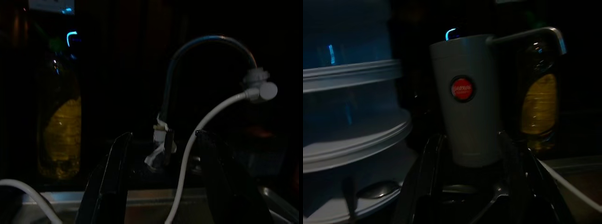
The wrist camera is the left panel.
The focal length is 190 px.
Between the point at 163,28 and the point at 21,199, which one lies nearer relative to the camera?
the point at 21,199

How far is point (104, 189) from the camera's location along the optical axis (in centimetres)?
6.6

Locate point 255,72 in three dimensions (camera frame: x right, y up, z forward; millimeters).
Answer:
(180, 62, 316)

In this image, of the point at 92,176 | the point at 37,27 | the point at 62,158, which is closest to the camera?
the point at 92,176

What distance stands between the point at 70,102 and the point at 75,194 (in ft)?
0.56

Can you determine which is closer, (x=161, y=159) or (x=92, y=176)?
(x=92, y=176)

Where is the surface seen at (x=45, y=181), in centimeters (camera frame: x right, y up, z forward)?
(-19.8, -14.0, 35.5)

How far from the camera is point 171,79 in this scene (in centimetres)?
36.3

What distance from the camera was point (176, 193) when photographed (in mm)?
385

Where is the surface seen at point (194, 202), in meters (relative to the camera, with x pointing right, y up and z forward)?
(0.095, -0.194, 0.382)

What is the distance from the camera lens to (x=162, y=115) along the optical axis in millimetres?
392

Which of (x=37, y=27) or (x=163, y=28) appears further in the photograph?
(x=163, y=28)

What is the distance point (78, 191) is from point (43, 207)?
61 millimetres

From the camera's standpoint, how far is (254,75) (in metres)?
0.32

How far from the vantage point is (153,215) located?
360 mm

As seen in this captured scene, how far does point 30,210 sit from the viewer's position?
31.3cm

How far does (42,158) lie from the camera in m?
0.36

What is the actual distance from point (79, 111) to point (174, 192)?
0.820 feet

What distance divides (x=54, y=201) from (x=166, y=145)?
0.738 feet

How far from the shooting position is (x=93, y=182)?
70mm

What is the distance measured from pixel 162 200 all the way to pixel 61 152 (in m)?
0.22

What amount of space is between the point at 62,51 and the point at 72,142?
0.555ft

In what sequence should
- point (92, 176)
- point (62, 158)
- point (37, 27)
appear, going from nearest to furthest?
point (92, 176), point (37, 27), point (62, 158)
